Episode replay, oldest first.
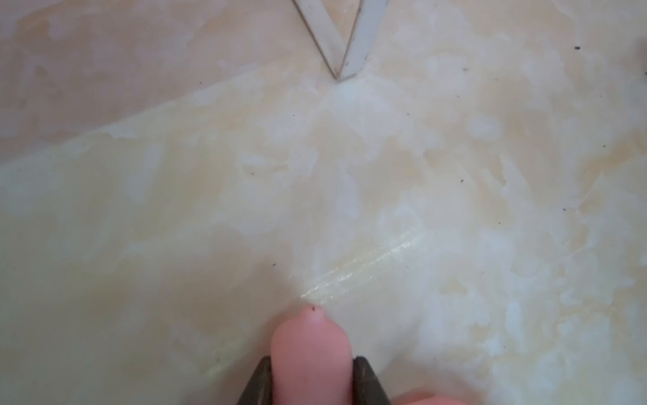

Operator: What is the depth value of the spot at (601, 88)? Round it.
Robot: ~0.16 m.
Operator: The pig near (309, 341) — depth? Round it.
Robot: ~0.09 m.
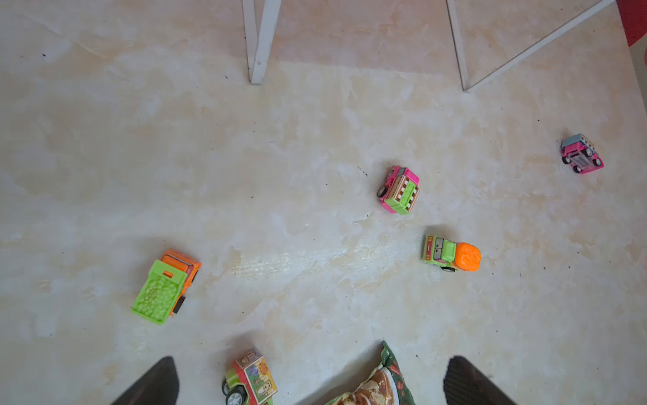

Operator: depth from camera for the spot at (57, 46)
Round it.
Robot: ~0.24 m.
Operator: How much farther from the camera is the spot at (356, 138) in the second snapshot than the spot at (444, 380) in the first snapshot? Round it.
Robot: 0.21 m.
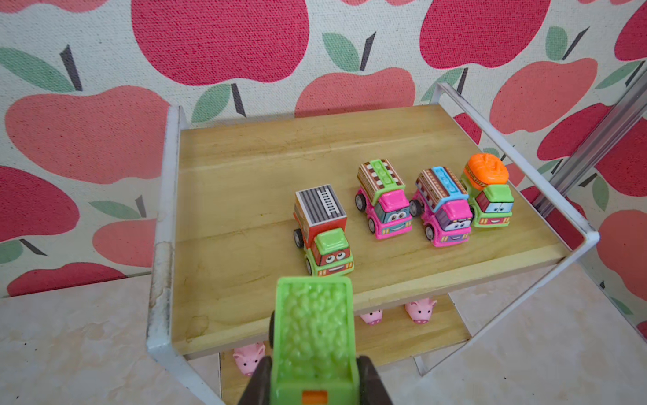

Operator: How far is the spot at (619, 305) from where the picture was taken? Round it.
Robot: ~0.65 m.
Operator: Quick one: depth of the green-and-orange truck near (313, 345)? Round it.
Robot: ~0.09 m.
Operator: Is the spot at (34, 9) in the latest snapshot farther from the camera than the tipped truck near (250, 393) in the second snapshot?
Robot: Yep.
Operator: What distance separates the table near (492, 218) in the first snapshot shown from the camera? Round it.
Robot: ~0.13 m.
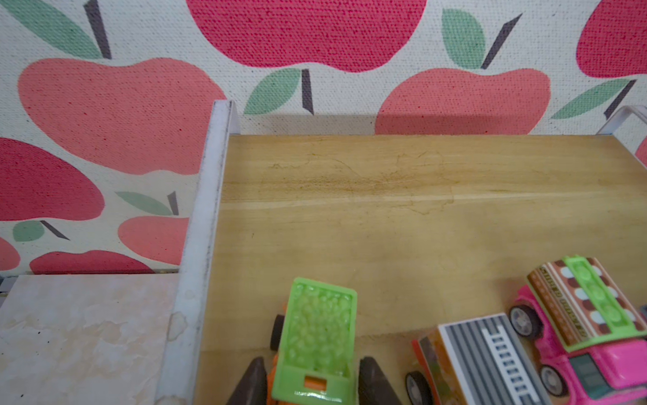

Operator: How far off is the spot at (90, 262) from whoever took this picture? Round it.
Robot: ~0.46 m.
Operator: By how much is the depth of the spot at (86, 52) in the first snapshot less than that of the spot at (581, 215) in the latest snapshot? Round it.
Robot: 0.06 m.
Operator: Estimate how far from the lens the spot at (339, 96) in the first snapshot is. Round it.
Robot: ~0.14 m.
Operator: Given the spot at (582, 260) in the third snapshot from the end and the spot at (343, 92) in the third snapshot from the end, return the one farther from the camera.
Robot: The spot at (582, 260) in the third snapshot from the end.
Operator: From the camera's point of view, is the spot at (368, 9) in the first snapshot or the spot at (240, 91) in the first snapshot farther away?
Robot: The spot at (240, 91) in the first snapshot.
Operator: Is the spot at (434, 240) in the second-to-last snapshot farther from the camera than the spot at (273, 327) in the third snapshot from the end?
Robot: Nope.
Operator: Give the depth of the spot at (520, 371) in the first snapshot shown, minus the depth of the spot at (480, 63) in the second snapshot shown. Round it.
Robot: -0.30 m.
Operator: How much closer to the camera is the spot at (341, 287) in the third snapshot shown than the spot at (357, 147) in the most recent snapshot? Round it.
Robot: 0.10 m.
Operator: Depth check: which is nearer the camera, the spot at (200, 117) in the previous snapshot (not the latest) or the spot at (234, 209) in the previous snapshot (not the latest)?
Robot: The spot at (234, 209) in the previous snapshot (not the latest).
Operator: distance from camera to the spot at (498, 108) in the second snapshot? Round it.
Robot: ~0.42 m.
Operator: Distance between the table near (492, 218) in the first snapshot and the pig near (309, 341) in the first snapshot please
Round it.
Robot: ~0.10 m.
